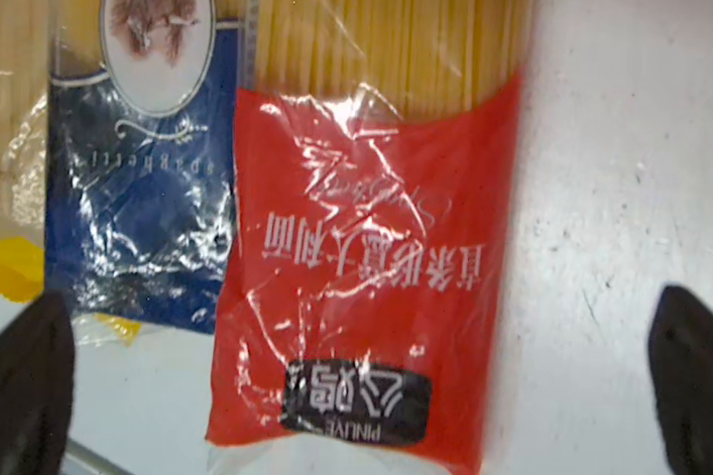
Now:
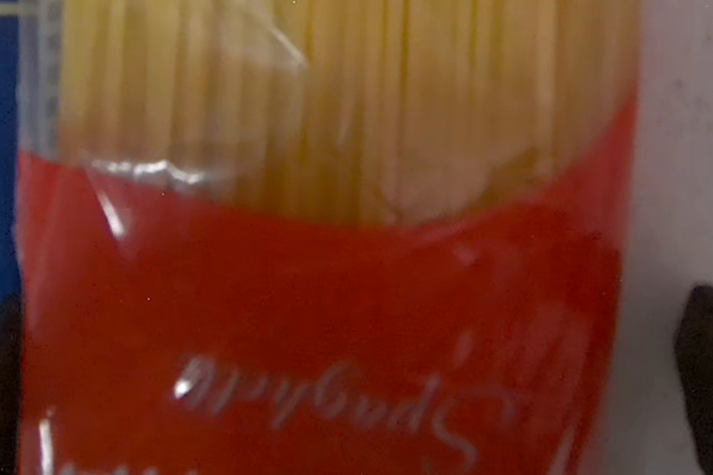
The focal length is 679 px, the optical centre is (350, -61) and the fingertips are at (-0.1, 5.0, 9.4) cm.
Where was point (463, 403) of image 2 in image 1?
[437, 198]
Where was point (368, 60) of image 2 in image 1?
[393, 54]
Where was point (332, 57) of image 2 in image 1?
[377, 52]
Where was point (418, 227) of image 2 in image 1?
[416, 124]
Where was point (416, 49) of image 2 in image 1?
[414, 50]
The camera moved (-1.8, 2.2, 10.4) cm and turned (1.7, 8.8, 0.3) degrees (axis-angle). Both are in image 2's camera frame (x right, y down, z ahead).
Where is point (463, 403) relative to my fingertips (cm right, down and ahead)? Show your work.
In image 1: (437, 198)
Lens distortion: small
Corrected for the turn = (437, 198) rotated by (-1.7, -8.8, -0.3) degrees = (334, 219)
Disparity in y = 219 − 403 = -184 px
Pixels from centre = 219 − (-61) = 280 px
Depth = (focal length × move down − pixels from centre × move ahead) ÷ disparity = (679 × 2.2 − 280 × 10.4) ÷ (-184) = (1493.8 − 2912) ÷ (-184) = -1418.2 ÷ (-184) = 7.7 cm
Right of the camera ≈ 1.3 cm
Down from the camera ≈ 5.0 cm
Offset = (right, down, depth) − fingertips = (1.3, 5.0, 7.7) − (-0.1, 5.0, 9.4) = (1.4, 0.0, -1.7) cm
Between the fingers? yes
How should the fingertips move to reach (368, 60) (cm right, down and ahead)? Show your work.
In image 1: (393, 54)
Lens distortion: small
Corrected for the turn = (393, 54) rotated by (-1.7, -8.8, -0.3) degrees = (289, 75)
Disparity in x = 289 − 368 = -79 px
Pixels from centre = 289 − 350 = -61 px
Depth = (focal length × move right − pixels from centre × move ahead) ÷ disparity = (679 × (-1.8) − (-61) × 10.4) ÷ (-79) = (-1222.2 − (-634.4)) ÷ (-79) = -587.8 ÷ (-79) = 7.4 cm
Right of the camera = (x − centre x) × depth ÷ focal length = (368 − 350) × 7.4 ÷ 679 = 0.2 cm
Down from the camera = (y − centre y) × depth ÷ focal length = (60 − (-61)) × 7.4 ÷ 679 = 1.3 cm
Offset = (right, down, depth) − fingertips = (0.2, 1.3, 7.4) − (-0.1, 5.0, 9.4) = (0.3, -3.7, -2.0) cm
Between the fingers? no
